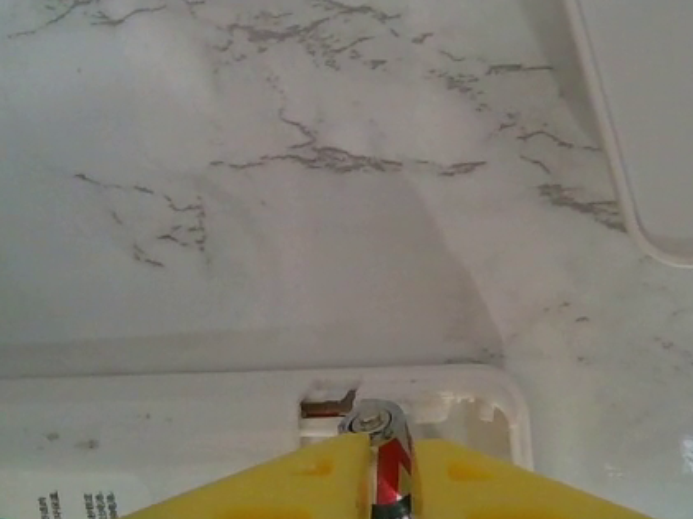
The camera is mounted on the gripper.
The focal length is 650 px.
[request] i need the depth for the slim dark battery at pixel (389, 486)
In cm, please.
[reply] The distance between the camera and the slim dark battery at pixel (389, 486) comes out to 9.7 cm.
[request] Could you estimate how far the spot at (405, 88) is from the camera? In cm, please.
[reply] The range from the camera to the spot at (405, 88) is 10.4 cm.
[request] how far away is the spot at (428, 404) from the camera in this shot
In cm, please.
[reply] The distance between the lens and the spot at (428, 404) is 10.7 cm.
[request] Next, the distance between the slim dark battery at pixel (389, 486) and the spot at (135, 272). In cm, please.
[reply] Measured in 3D, the distance from the slim dark battery at pixel (389, 486) to the spot at (135, 272) is 6.2 cm.
[request] Need depth of the spot at (560, 193) from the camera. In cm, please.
[reply] In this image, the depth of the spot at (560, 193) is roughly 10.1 cm.
[request] How far into the scene is the spot at (397, 137), counting from the camera? In cm, please.
[reply] The camera is separated from the spot at (397, 137) by 10.6 cm.
[request] what is distance of the spot at (183, 56) to the camera
In cm, please.
[reply] The distance between the lens and the spot at (183, 56) is 11.3 cm.
